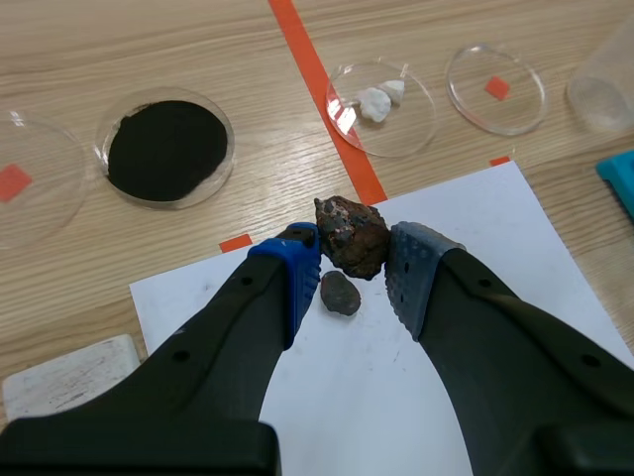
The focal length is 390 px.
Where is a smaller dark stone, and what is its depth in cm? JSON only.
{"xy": [339, 294], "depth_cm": 23.3}
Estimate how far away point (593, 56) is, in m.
0.324
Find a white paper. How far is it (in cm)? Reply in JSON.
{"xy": [485, 212], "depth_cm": 29.1}
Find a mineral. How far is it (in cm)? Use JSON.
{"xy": [352, 237], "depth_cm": 14.3}
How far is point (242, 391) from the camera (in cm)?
9.2
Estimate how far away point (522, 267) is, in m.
0.280
